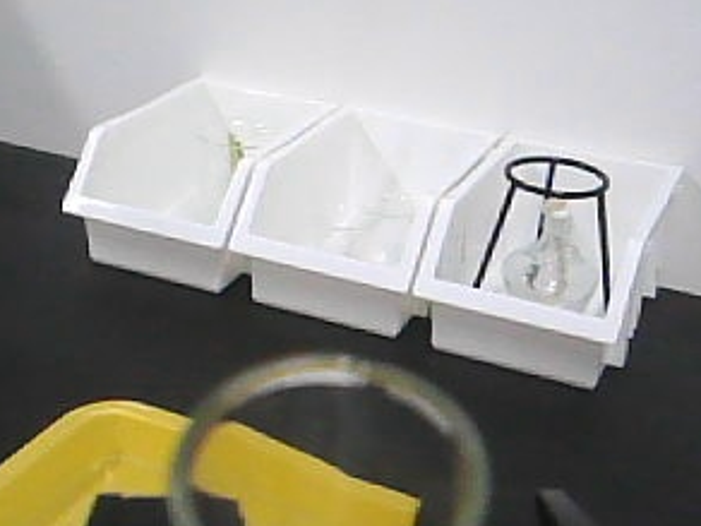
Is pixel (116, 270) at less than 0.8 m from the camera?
no

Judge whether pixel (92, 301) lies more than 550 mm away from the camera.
yes

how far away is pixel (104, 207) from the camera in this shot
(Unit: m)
around 0.995 m

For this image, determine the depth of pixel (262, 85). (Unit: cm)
around 115.7 cm

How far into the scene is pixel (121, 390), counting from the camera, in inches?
around 33.5 in

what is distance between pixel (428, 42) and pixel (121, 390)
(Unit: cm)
around 43.8 cm

